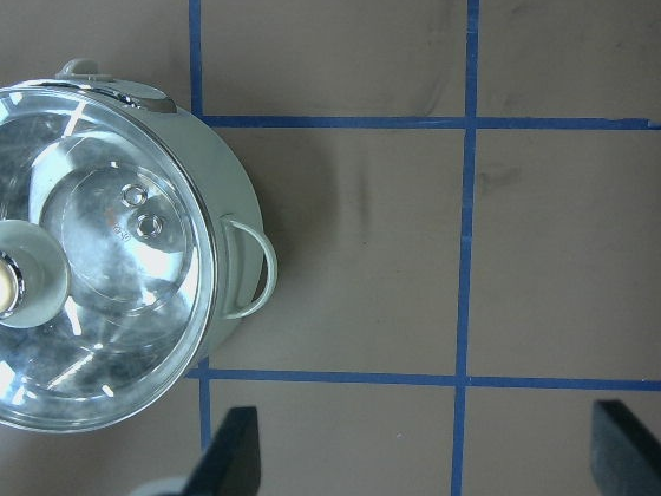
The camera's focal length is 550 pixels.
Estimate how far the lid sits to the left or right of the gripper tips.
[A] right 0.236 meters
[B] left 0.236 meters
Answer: [B] left 0.236 meters
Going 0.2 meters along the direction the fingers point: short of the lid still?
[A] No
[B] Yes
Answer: [B] Yes
